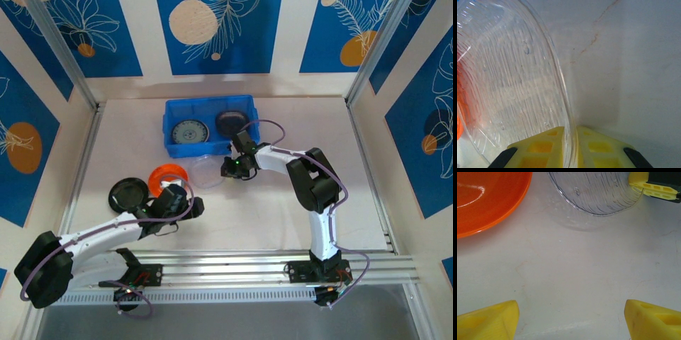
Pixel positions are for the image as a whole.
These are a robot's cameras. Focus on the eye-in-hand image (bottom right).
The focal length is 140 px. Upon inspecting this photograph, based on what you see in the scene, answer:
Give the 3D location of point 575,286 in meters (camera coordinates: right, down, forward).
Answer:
(0.007, 0.034, 0.150)

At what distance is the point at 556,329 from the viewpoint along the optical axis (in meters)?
0.137

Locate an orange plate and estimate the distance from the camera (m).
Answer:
[485, 200], 0.113 m

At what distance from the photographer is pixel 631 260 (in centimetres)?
18.7

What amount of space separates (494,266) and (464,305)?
0.037m

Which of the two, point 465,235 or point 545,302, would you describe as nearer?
point 465,235

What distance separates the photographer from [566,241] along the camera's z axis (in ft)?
0.491

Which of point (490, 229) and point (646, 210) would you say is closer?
point (490, 229)

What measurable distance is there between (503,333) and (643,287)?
0.601 ft

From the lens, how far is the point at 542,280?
13.6 cm

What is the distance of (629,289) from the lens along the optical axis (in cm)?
18.1

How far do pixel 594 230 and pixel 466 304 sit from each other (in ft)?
0.473

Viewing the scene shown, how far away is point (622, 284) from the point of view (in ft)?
0.582

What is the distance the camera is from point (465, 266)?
0.364 feet

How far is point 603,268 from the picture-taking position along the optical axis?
167 millimetres

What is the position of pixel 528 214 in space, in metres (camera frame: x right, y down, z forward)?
(-0.040, -0.041, 0.135)

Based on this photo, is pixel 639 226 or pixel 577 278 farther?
pixel 639 226

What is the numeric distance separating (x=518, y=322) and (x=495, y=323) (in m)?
0.062
